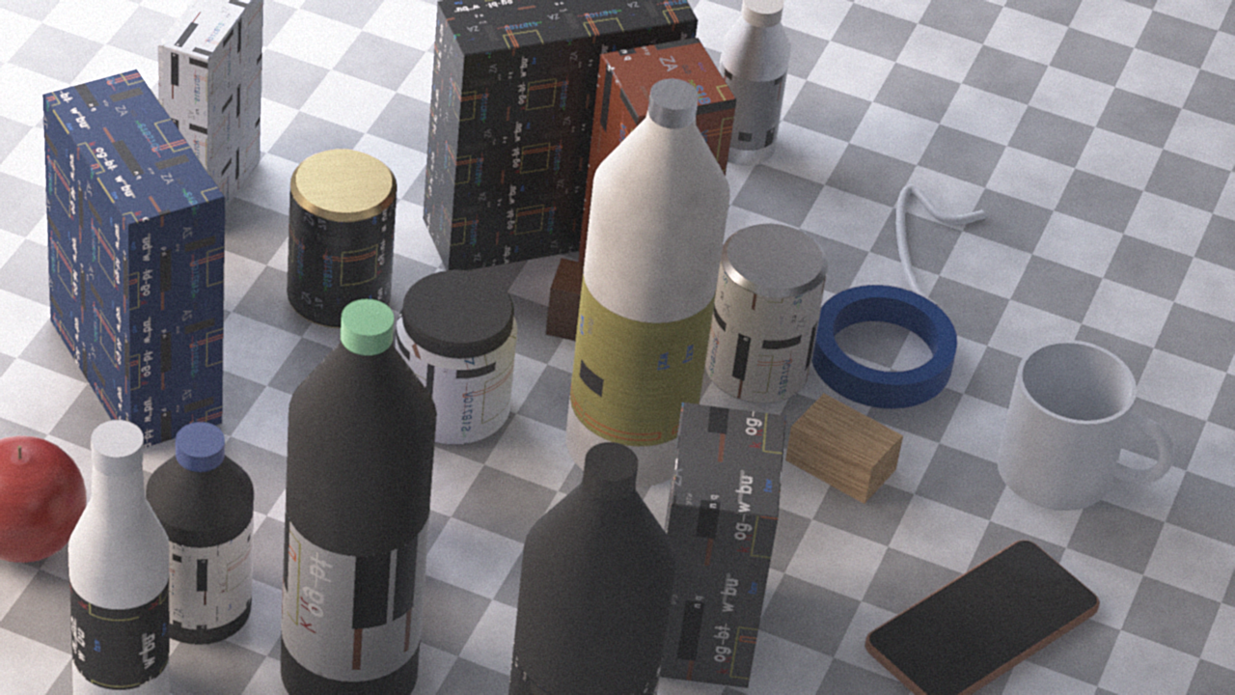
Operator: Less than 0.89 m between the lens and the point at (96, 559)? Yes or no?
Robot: no
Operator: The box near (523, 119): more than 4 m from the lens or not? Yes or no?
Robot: no
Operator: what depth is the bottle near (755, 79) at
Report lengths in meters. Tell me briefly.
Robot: I'd say 2.52 m.
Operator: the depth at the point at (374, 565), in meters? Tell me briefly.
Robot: The depth is 2.06 m.
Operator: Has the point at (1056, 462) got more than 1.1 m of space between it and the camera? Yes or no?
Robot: yes
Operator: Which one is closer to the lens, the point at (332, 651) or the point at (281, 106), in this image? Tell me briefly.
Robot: That would be the point at (332, 651).
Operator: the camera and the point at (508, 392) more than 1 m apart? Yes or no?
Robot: yes
